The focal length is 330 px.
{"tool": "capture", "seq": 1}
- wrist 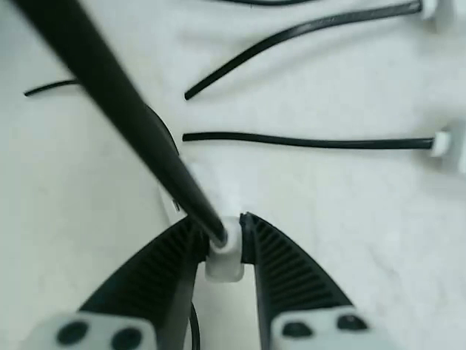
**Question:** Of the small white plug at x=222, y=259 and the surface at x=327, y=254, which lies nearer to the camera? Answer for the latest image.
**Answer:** The small white plug at x=222, y=259 is the nearer one.

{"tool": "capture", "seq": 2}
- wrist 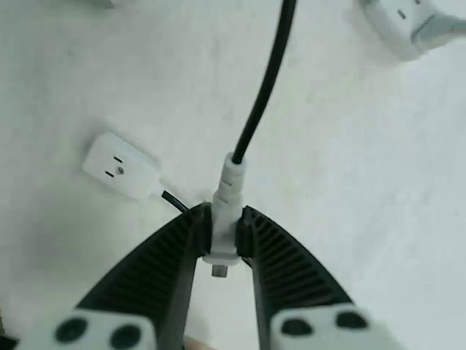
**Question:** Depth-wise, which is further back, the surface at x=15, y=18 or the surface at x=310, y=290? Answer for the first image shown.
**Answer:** The surface at x=15, y=18 is deeper.

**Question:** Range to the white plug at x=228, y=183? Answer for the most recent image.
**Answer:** It's roughly 4.8 inches from the lens.

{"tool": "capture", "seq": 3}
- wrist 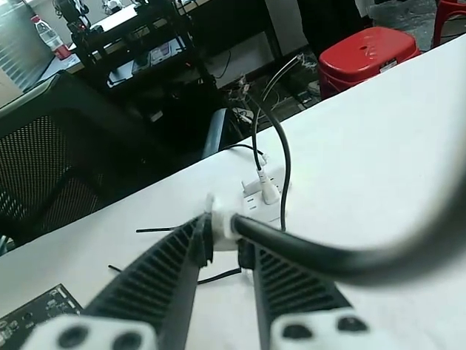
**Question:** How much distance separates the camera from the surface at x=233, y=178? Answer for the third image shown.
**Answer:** Maybe 16.2 inches.

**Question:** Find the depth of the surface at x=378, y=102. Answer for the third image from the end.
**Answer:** The camera is 6.7 inches from the surface at x=378, y=102.

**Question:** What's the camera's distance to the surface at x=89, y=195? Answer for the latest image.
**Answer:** It's 22.5 inches away.

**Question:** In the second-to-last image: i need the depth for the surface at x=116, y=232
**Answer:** Its depth is about 10.1 inches.

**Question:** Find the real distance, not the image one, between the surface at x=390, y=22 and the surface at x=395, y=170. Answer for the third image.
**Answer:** About 63.0 inches.

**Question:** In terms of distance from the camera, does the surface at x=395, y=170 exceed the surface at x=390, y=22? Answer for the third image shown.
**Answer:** No

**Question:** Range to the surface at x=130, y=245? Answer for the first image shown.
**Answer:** Around 8.5 inches.

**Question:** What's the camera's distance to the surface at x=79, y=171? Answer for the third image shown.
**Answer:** 21.4 inches from the camera.

